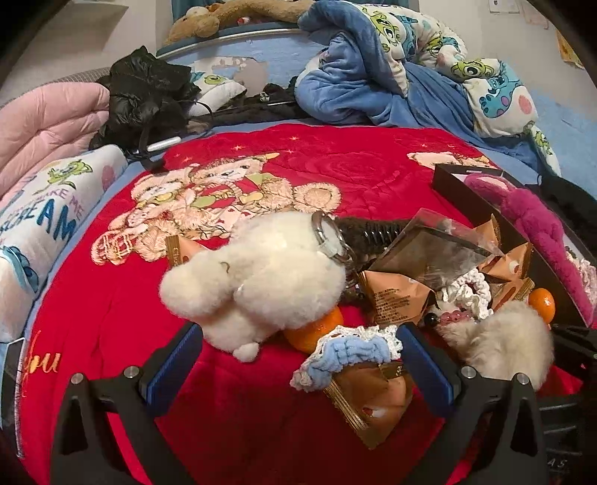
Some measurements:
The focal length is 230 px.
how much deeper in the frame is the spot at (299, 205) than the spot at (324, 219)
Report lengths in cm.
17.2 cm
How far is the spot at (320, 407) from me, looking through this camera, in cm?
11.1 cm
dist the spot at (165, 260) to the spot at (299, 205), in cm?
16.6 cm
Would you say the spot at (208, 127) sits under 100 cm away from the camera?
yes
